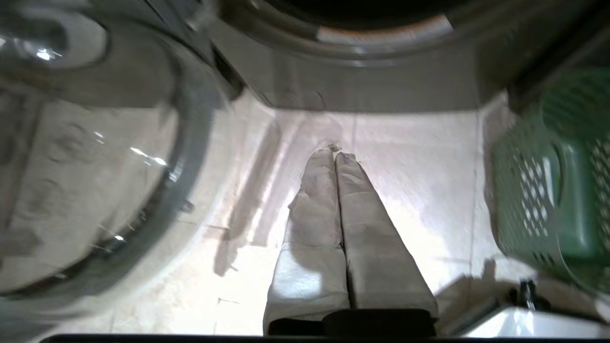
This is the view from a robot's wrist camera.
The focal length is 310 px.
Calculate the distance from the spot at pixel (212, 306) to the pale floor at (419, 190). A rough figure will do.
66 centimeters
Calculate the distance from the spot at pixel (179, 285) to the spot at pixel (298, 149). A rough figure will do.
53 centimeters
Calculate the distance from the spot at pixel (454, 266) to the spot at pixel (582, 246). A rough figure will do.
29 centimeters
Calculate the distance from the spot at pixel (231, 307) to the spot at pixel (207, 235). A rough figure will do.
22 centimeters
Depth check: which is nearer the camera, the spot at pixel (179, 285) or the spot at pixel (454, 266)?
The spot at pixel (454, 266)
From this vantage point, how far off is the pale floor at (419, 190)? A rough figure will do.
83 centimeters
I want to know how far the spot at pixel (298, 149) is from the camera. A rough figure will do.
91 centimeters
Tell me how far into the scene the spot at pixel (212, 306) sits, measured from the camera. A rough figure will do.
89 centimeters
